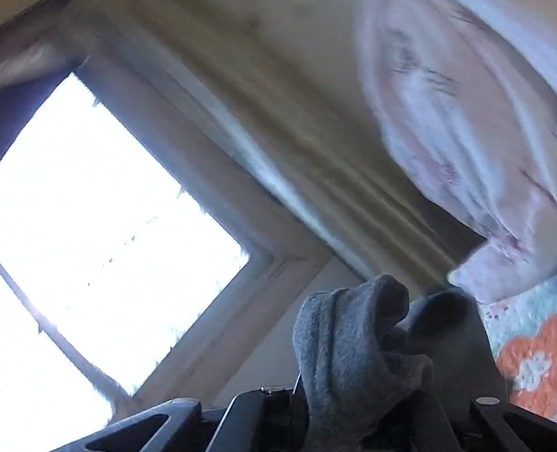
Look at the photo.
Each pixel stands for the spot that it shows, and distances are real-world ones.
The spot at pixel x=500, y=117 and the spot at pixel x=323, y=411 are two feet apart.
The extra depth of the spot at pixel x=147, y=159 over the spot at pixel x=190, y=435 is five feet.
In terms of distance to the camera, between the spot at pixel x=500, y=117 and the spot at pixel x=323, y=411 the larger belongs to the spot at pixel x=500, y=117.
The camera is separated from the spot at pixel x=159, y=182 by five feet.
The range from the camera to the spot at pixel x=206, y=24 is five feet.
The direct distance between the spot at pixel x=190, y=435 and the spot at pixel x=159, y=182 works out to five feet.
